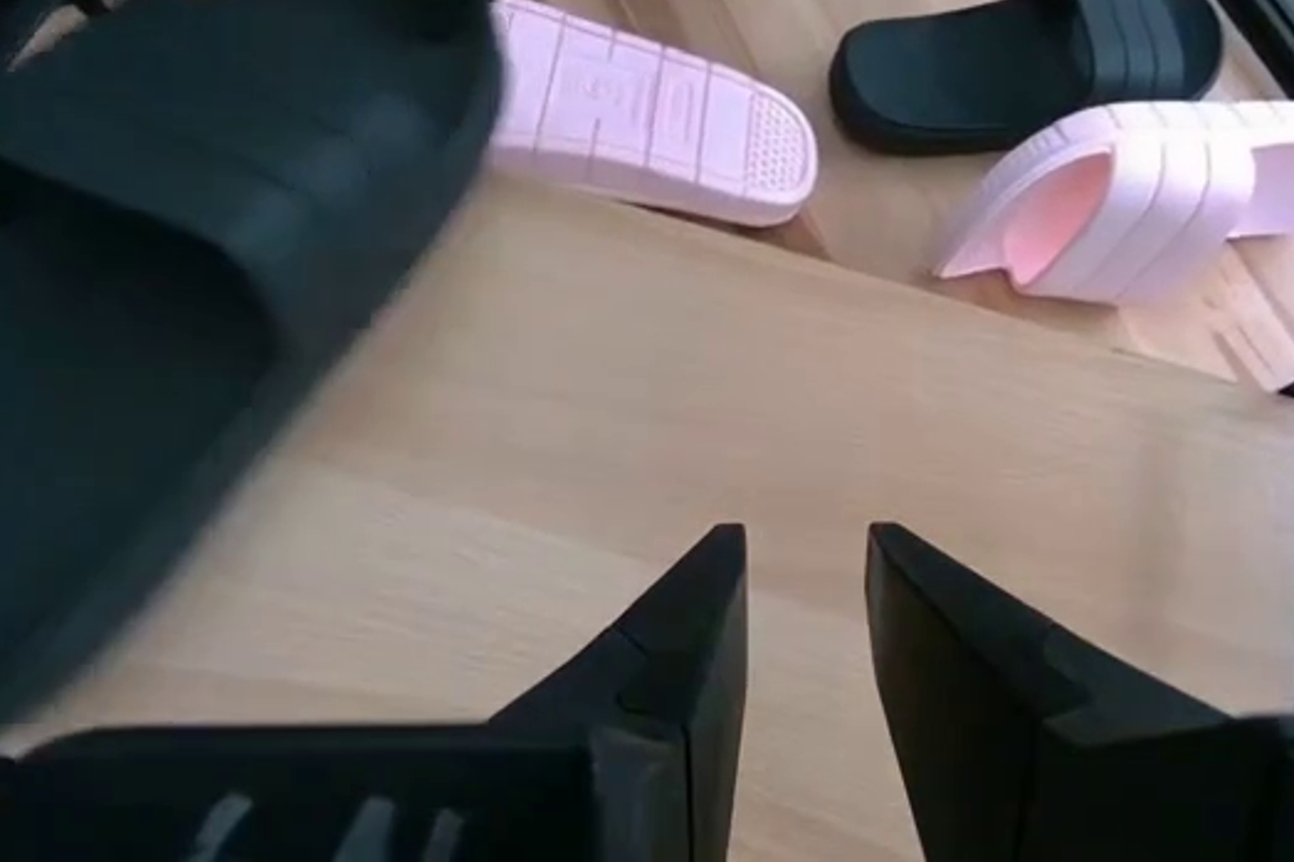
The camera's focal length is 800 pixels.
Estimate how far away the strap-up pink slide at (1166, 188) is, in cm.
38.5
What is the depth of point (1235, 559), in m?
0.239
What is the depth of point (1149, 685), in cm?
6.3
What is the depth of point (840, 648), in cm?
22.2
